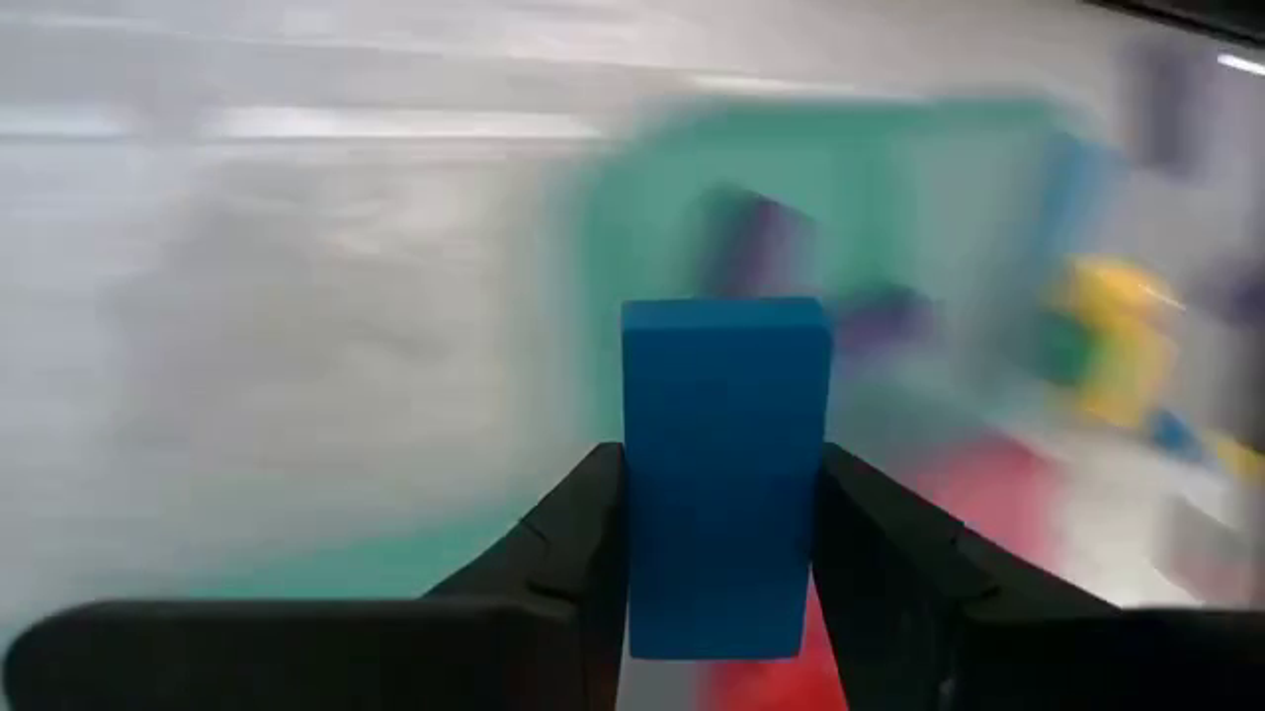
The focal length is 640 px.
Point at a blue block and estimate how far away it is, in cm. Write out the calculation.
Position in the image: (726, 358)
Opposite edges: (629, 478), (815, 478)
Size in pixels = 815 - 629 = 186 px
Actual size ≈ 2.7 cm
Depth = focal length · actual size / size in pixels = 640 · 2.7 / 186 = 9.3 cm
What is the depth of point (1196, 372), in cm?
50.3
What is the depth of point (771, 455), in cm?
9.2
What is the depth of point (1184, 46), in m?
0.394
